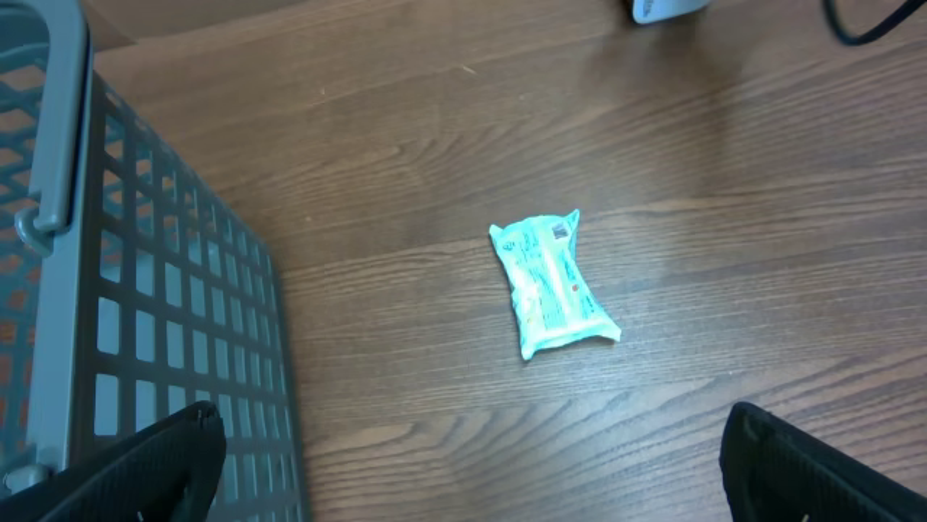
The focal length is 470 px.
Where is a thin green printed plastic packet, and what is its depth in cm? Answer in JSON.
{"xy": [561, 316], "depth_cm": 39.1}
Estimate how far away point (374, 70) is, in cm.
55.0
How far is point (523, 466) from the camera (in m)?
0.382
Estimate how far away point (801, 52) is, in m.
0.470
